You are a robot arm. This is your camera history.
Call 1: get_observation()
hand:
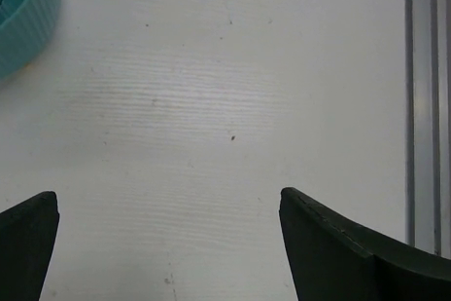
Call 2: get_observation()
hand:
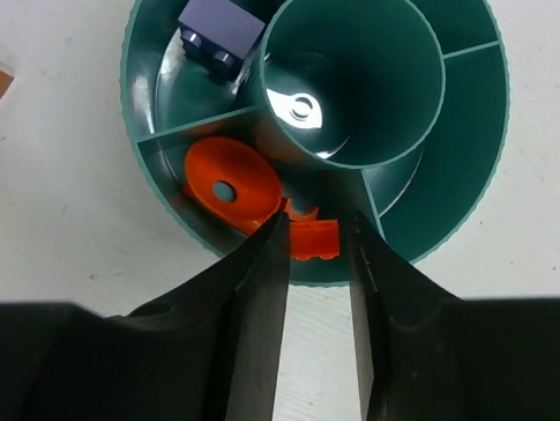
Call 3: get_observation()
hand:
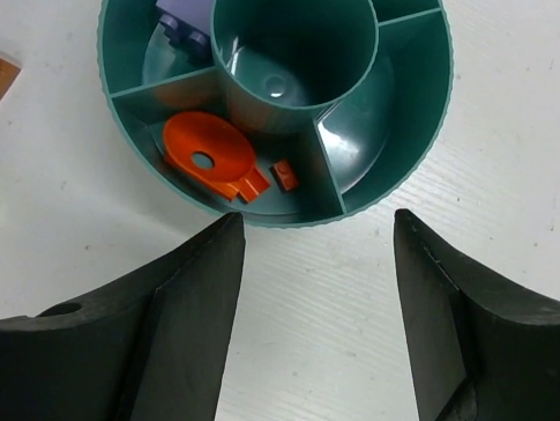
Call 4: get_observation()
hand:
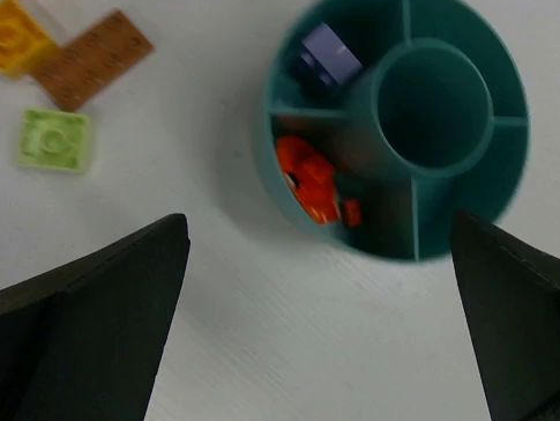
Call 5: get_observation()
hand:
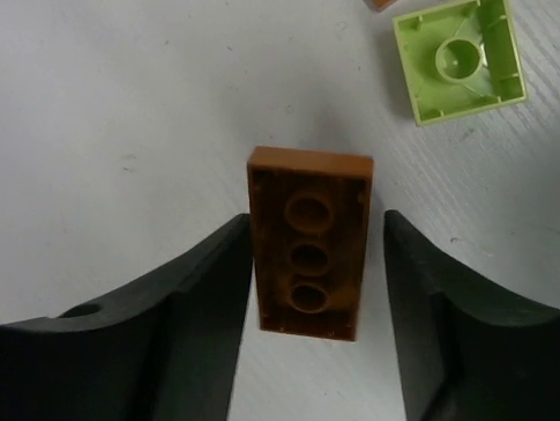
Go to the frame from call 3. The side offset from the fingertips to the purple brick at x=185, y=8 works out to 6.5 centimeters to the left.
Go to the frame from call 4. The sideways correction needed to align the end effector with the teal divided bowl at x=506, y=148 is 10.5 centimeters to the right.
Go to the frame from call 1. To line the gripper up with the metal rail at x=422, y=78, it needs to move 24.9 centimeters to the right.
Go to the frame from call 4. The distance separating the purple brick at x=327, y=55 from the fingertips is 13.4 centimeters.
